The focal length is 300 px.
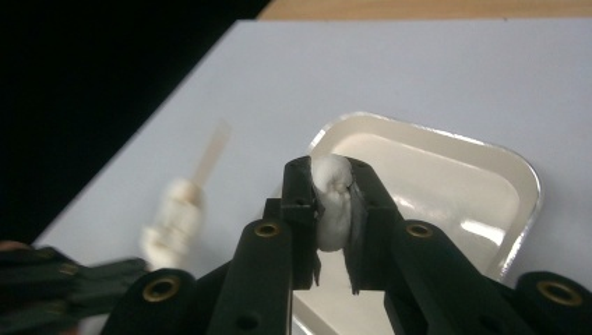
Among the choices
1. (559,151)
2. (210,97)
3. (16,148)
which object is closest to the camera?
(559,151)

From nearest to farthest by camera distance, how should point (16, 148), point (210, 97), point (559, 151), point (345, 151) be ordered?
1. point (559, 151)
2. point (345, 151)
3. point (210, 97)
4. point (16, 148)

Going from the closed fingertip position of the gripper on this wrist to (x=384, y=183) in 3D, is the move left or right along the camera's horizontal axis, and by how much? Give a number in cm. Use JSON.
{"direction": "right", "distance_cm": 5.5}

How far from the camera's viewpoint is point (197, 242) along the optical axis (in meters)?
0.27

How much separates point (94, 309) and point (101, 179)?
325 millimetres

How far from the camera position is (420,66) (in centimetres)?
26.1

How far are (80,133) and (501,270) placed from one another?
2.408 feet

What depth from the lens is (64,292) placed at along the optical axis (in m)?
0.16

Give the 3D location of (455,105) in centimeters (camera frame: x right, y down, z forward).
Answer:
(12.0, -4.7, 22.5)

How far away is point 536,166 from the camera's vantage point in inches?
6.98

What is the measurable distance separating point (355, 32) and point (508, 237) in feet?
0.84

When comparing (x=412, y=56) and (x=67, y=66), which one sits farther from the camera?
(x=67, y=66)

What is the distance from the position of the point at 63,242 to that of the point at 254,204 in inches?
11.62

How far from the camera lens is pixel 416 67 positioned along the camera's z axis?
0.863 feet

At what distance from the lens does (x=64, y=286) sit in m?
0.16

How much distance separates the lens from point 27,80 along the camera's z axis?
21.56 inches

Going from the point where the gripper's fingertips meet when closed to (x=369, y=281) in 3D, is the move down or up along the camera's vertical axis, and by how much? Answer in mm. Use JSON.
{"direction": "down", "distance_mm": 21}

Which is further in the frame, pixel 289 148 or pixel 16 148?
pixel 16 148

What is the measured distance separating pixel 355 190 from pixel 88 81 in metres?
0.69

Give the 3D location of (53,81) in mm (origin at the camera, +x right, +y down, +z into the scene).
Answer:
(-456, -164, 569)

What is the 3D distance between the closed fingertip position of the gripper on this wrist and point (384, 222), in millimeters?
39

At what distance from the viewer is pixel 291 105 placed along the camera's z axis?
1.037 ft

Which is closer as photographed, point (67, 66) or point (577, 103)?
point (577, 103)

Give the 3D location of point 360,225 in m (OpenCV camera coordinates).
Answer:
(0.017, 0.015, 0.080)

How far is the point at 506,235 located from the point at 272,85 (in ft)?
0.88

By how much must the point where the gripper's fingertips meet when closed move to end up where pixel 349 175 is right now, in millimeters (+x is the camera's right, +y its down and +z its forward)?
(8, -6, -17)

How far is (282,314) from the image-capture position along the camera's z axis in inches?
1.91
